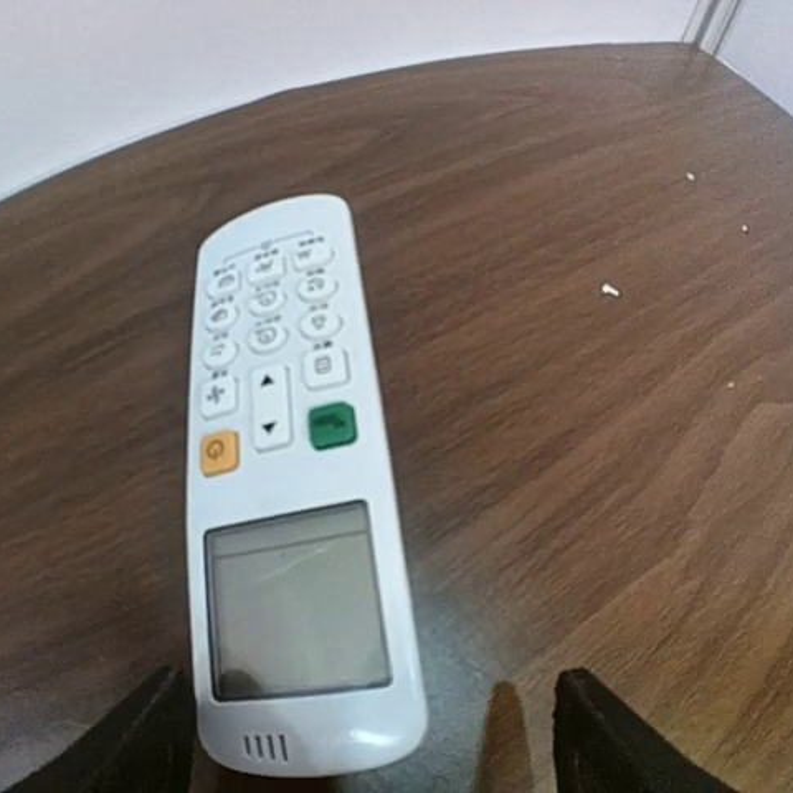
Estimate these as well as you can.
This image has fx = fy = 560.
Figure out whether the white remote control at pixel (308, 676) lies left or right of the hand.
The answer is left.
